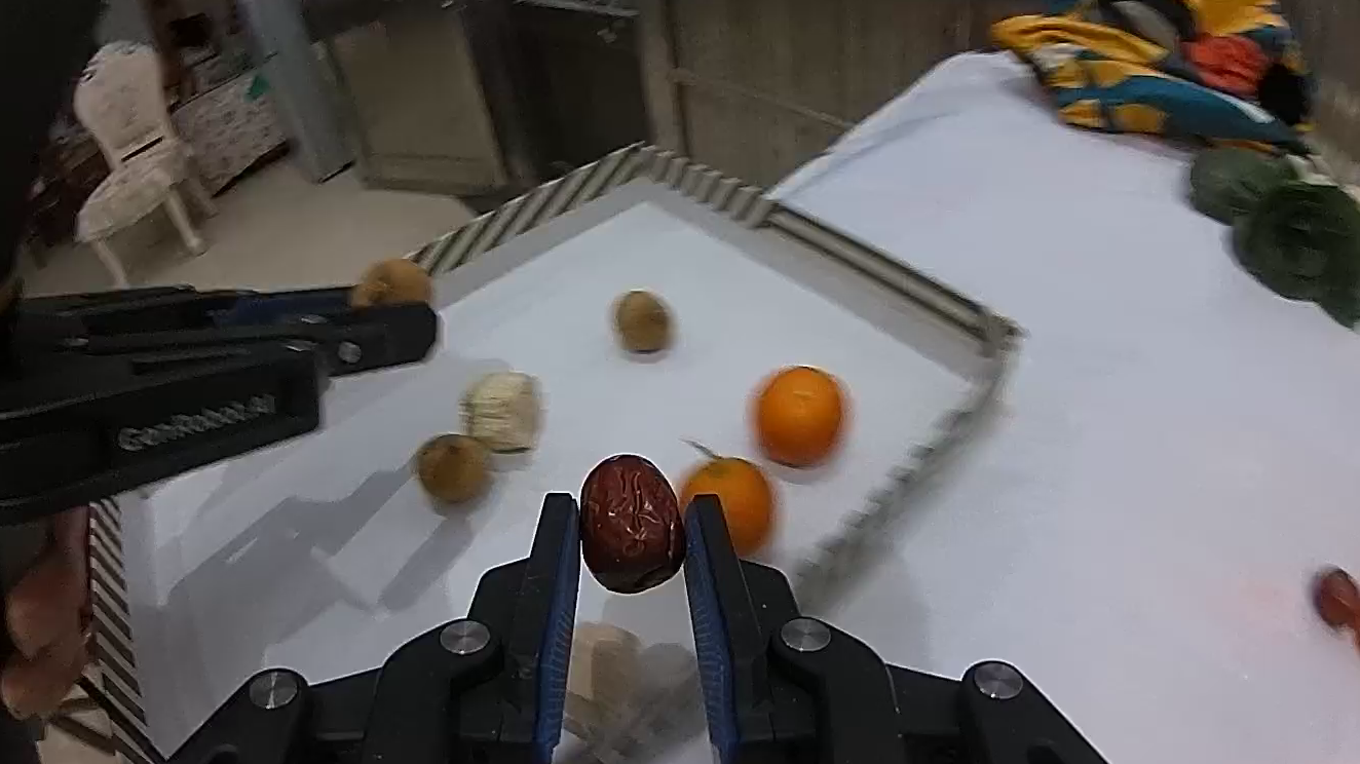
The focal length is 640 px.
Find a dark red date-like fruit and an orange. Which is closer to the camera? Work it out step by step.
Dark red date-like fruit: at (628, 504), depth ≈ 11.7 cm
Orange: at (799, 412), depth ≈ 19.6 cm
Compare the depths: 11.7 < 19.6
Closer to the camera: dark red date-like fruit
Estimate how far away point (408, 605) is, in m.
0.194
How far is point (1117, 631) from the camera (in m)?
0.140
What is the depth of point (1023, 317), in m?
0.243
